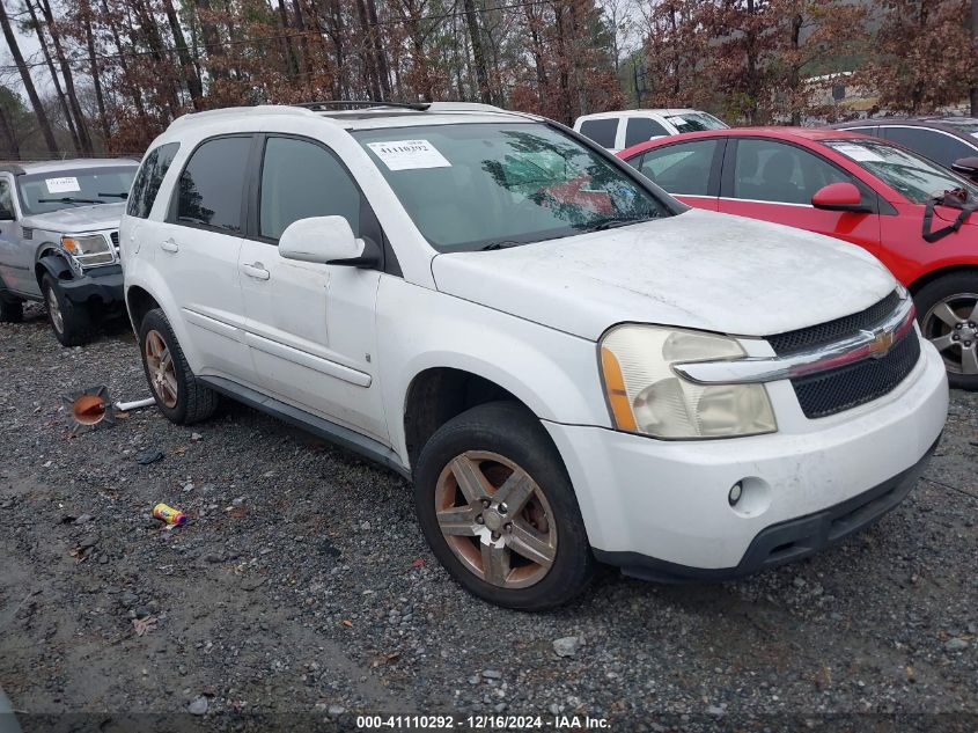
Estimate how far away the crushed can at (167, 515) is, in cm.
397.4
